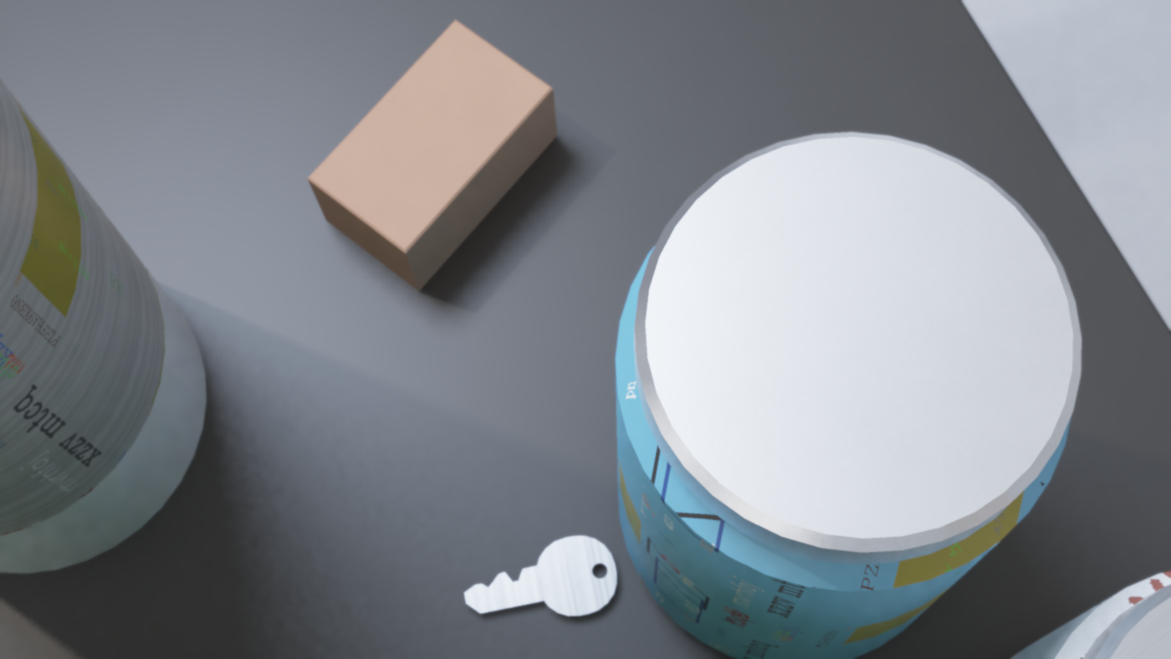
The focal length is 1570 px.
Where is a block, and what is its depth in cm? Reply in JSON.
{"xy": [436, 154], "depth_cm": 40.5}
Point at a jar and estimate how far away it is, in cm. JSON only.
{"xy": [836, 392], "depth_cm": 27.3}
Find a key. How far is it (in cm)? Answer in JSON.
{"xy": [554, 581], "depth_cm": 39.2}
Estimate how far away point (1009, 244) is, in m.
0.281
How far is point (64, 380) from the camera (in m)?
0.323
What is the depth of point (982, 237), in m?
0.282
